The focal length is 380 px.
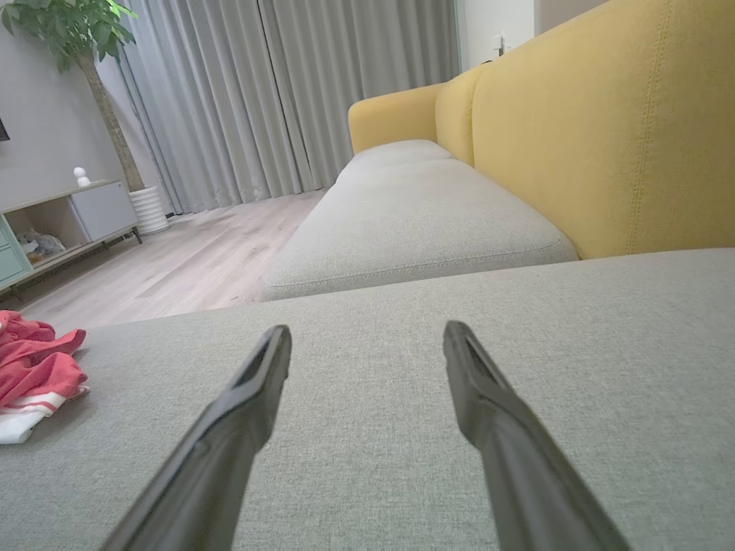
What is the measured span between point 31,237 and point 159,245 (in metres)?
0.741

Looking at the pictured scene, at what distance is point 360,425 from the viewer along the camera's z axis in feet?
0.799

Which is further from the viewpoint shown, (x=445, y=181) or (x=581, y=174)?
(x=445, y=181)

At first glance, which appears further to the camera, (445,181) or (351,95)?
(351,95)

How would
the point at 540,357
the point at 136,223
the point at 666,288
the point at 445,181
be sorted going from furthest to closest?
the point at 136,223 > the point at 445,181 > the point at 666,288 > the point at 540,357

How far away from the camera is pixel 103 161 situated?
3.108 meters

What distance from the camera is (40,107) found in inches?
102.72

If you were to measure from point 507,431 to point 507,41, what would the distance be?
2346 mm

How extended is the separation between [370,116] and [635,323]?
2.733 metres

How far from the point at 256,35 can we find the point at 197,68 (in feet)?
2.010

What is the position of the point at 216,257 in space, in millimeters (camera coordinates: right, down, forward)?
(-870, -102, 2180)

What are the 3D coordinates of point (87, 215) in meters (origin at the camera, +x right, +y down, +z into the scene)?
(-1.827, -0.393, 2.450)

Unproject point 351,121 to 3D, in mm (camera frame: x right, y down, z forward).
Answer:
(-120, -1116, 2842)

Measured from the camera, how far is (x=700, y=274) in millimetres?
368

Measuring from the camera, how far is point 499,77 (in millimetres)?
1121

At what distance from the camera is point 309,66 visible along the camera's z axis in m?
3.438

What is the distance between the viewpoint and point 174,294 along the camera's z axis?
1.726m

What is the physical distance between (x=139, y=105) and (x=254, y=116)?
1.096 meters

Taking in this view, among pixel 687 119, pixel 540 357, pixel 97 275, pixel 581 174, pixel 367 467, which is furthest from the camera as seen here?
pixel 97 275

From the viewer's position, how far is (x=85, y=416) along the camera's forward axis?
12.09 inches

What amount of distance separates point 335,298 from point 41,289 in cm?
265.0

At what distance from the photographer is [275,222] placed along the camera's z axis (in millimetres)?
2775

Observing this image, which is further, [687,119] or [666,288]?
[687,119]
